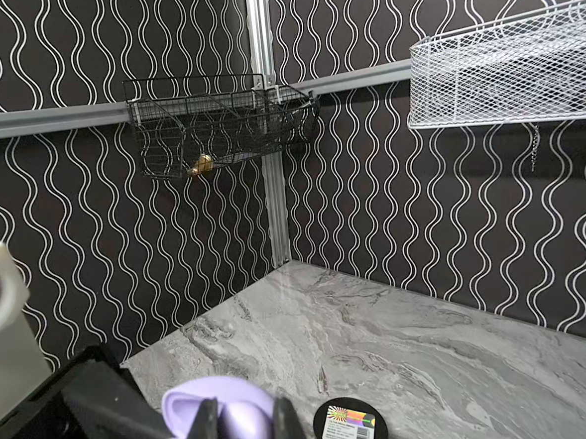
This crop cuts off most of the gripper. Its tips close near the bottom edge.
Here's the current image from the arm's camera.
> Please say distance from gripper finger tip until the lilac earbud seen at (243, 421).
roughly 1.0 cm
